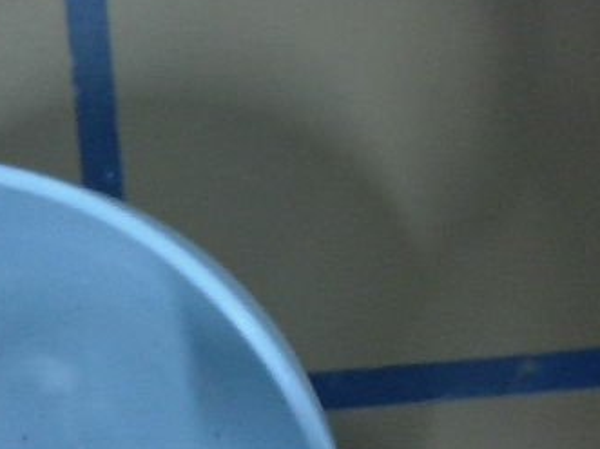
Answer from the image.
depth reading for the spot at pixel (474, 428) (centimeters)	20.5
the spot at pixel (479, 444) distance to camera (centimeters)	20.5
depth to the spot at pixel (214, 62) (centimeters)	19.1
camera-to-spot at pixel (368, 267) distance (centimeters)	19.9
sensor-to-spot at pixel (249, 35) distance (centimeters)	19.0
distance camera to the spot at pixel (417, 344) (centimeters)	20.3
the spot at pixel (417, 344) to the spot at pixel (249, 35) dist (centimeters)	8.2
